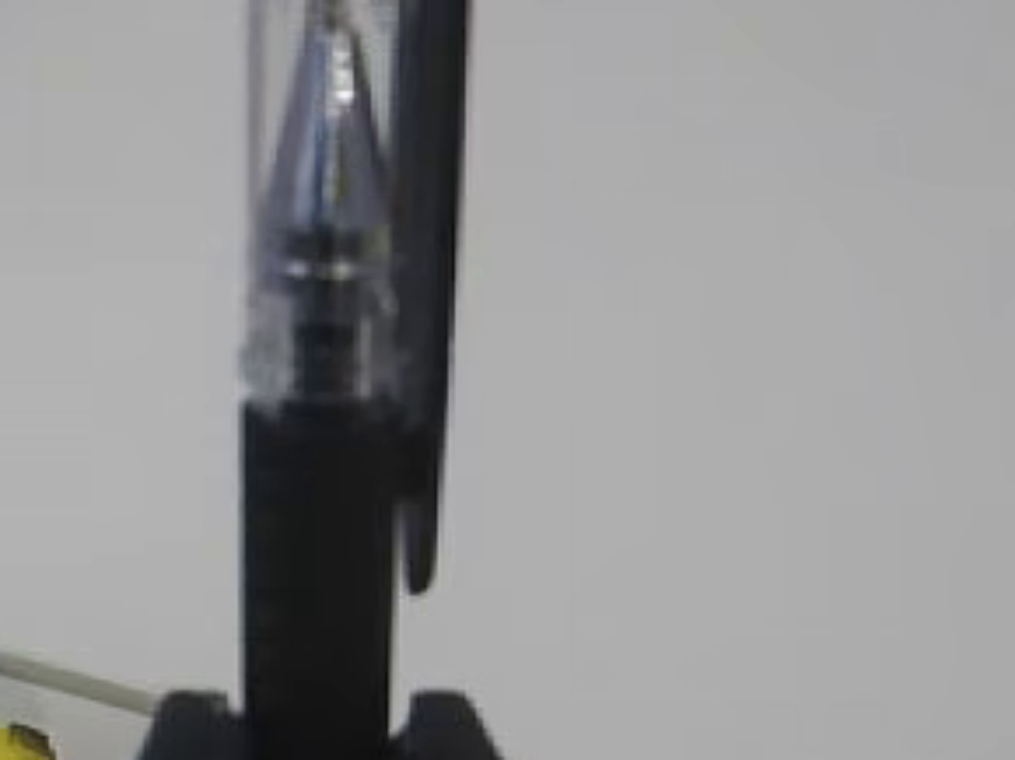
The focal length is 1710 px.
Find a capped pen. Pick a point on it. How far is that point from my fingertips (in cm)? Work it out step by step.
Where the fingertips would meet: at (304, 744), depth ≈ 12.1 cm
Capped pen: at (327, 309), depth ≈ 10.2 cm
Forward = object depth - fingertip depth = 10.2 - 12.1 = -1.9 cm
Right of the fingertips ≈ 0.2 cm
Down from the fingertips ≈ -3.0 cm
Distance = sqrt(forward^2 + right^2 + down^2) = sqrt((-1.9)^2 + 0.2^2 + (-3.0)^2) = 3.6 cm
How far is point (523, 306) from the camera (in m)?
0.592
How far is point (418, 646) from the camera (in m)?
0.455
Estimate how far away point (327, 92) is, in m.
0.099
